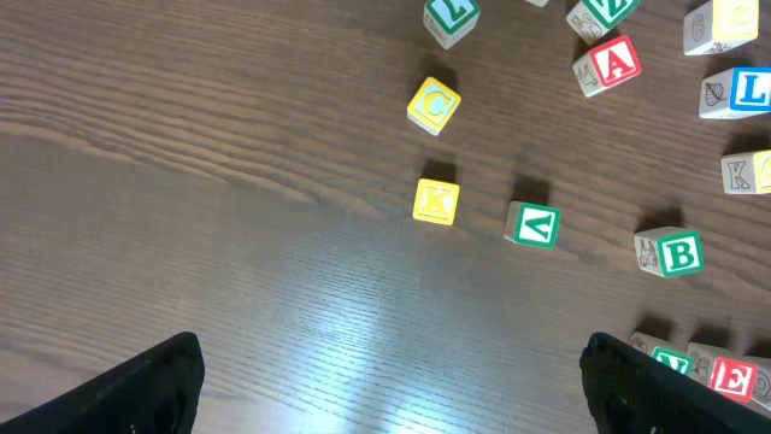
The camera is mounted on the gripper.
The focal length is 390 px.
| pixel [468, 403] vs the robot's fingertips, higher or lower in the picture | lower |
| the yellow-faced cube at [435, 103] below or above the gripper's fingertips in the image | above |
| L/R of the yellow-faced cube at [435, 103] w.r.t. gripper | right |
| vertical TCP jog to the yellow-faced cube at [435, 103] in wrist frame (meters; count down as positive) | -0.022 |
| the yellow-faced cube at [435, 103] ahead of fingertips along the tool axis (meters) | 0.222 |
